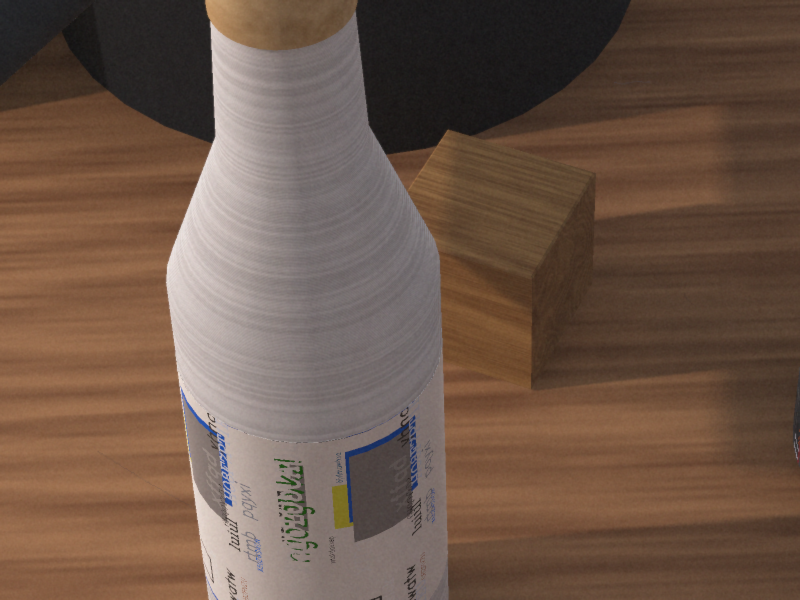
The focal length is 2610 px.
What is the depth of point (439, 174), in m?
0.725
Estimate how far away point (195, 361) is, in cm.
56.4
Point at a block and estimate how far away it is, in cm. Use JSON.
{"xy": [506, 252], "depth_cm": 70.3}
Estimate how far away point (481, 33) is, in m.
0.773
